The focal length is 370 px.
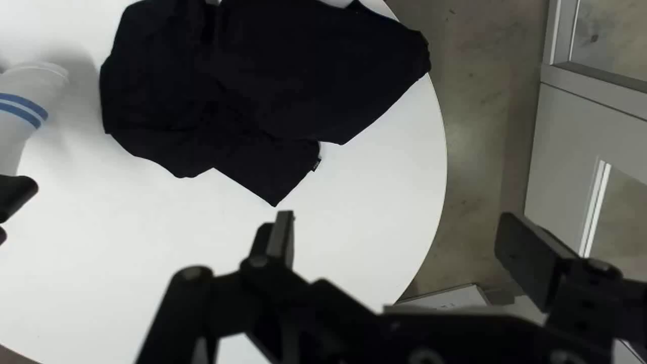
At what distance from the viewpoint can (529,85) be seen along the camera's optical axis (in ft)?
4.328

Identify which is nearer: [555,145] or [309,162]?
[309,162]

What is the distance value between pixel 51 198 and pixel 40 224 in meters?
0.057

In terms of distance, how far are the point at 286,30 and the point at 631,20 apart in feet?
4.141

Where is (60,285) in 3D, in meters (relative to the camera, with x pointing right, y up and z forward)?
(-0.472, -0.183, 0.663)

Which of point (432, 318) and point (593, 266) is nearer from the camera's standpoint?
point (432, 318)

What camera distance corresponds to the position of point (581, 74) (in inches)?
44.60

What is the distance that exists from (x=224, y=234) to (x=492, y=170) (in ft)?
3.909

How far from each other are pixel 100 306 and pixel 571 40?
1473 mm

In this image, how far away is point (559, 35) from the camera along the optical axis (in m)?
1.180

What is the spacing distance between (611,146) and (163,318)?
4.223 feet

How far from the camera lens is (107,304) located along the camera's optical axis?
0.693 meters

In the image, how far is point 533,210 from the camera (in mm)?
1509

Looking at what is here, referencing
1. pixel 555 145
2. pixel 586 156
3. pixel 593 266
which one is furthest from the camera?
pixel 555 145

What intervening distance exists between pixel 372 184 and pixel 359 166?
4.2 centimetres

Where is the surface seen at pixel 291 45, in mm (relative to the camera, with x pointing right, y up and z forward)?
(-43, 177, 474)

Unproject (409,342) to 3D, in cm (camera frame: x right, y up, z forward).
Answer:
(1.7, -3.3, 7.6)

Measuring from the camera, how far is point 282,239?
0.431 ft

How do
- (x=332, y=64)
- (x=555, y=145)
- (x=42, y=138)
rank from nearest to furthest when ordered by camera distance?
1. (x=332, y=64)
2. (x=42, y=138)
3. (x=555, y=145)

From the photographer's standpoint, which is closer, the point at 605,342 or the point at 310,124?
the point at 605,342

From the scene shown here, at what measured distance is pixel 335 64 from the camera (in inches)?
18.92

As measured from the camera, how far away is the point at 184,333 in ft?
0.279

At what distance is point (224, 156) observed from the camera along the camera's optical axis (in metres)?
0.557
